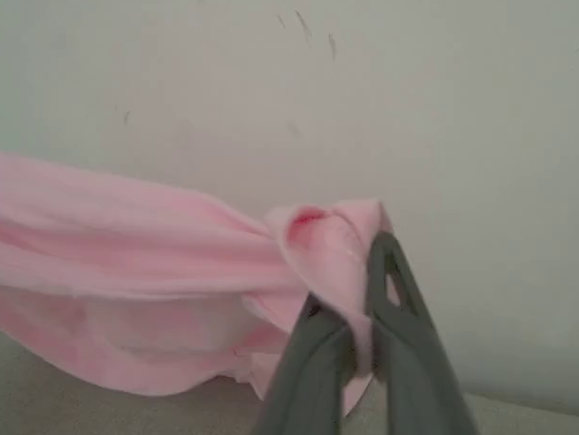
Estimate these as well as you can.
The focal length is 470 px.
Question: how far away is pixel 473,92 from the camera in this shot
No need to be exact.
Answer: Roughly 26 cm

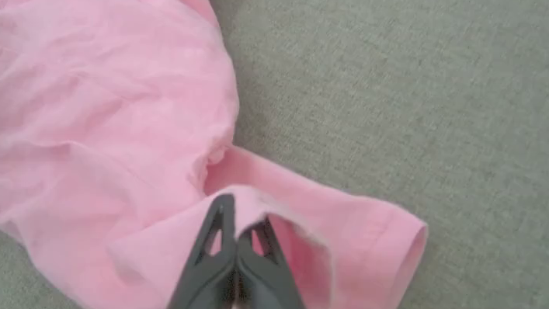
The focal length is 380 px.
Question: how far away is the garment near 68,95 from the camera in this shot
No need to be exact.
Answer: Roughly 18 cm

